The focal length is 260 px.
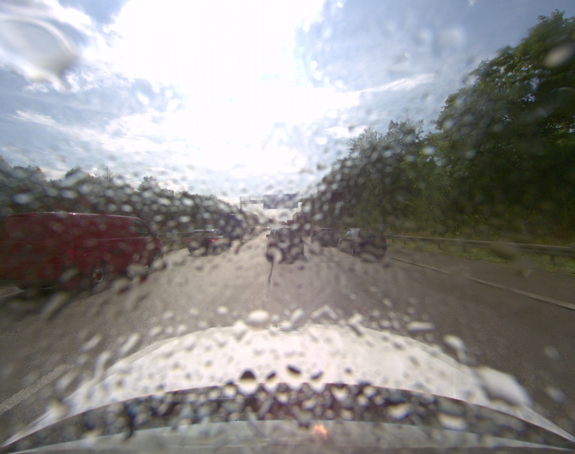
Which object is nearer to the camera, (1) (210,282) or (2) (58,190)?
(1) (210,282)

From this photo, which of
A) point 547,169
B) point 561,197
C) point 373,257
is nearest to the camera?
point 373,257

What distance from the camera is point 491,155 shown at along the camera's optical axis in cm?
1581

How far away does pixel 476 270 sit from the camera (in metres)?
8.80

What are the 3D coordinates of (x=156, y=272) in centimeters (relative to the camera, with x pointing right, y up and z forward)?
(-448, -155, 876)

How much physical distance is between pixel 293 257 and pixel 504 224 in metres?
13.0

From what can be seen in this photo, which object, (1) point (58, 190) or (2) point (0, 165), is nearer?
(2) point (0, 165)

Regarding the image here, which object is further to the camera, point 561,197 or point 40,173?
point 40,173

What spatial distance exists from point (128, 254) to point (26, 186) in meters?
63.6

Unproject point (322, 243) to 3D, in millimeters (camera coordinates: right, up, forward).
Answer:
(2665, -1274, 20026)

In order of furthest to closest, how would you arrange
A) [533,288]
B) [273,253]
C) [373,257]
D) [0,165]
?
[0,165], [373,257], [273,253], [533,288]

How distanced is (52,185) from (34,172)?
10782 millimetres

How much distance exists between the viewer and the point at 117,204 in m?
69.3

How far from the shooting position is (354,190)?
65.9m

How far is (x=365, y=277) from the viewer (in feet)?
24.9

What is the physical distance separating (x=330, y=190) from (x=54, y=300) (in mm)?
64696

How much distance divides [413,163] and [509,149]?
48.9ft

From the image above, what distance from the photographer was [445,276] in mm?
7656

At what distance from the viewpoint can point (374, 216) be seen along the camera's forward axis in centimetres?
3920

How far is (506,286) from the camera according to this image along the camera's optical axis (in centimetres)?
631

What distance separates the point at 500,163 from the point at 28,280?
2304 cm

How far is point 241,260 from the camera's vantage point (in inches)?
462

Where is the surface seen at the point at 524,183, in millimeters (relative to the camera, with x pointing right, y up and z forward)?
(14831, 2697, 16727)
